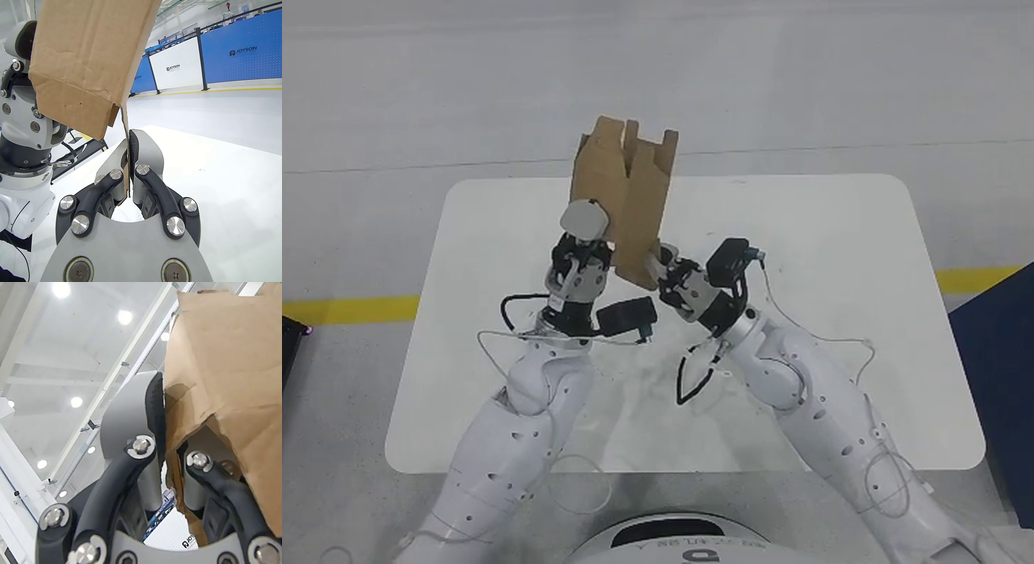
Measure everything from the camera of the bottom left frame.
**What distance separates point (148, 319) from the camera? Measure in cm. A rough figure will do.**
451

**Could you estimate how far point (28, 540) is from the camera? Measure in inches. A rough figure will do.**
141

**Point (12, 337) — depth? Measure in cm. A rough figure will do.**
408

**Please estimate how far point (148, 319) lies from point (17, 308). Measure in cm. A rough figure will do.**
223

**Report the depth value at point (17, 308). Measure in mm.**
3988

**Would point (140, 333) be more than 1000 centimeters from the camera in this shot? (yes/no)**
no

